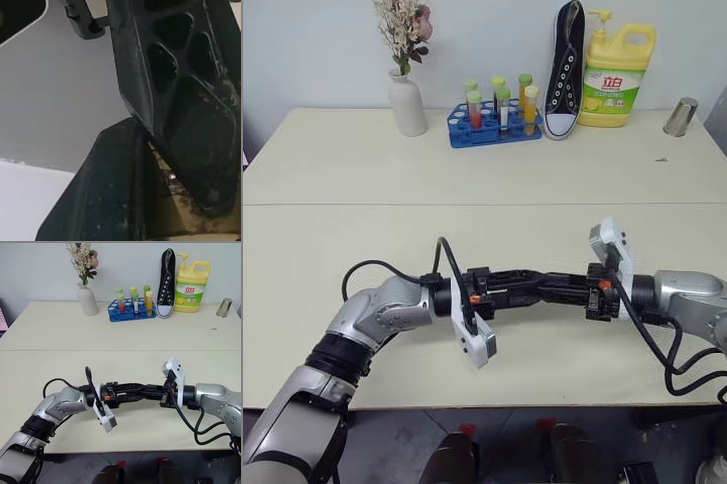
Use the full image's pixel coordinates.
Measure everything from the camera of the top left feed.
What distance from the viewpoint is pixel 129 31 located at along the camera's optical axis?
0.311 feet

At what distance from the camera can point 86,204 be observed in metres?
0.068

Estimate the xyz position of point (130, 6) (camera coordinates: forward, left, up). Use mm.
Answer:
(96, -2, 25)

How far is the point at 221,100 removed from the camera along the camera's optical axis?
8.8 cm

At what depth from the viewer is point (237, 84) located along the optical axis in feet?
0.277

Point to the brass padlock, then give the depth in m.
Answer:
(191, 231), 0.081 m

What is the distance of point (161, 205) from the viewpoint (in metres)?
0.083

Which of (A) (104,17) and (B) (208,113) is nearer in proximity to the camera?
(B) (208,113)

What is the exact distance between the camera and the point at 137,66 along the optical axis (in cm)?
8.8

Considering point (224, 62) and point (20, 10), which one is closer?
point (224, 62)

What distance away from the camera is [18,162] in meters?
0.902

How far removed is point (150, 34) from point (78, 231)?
0.043 metres

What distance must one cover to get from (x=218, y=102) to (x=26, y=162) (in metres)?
0.843

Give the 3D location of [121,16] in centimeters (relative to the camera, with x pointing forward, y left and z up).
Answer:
(10.1, 0.0, 2.4)

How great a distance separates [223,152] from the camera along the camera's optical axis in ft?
0.271
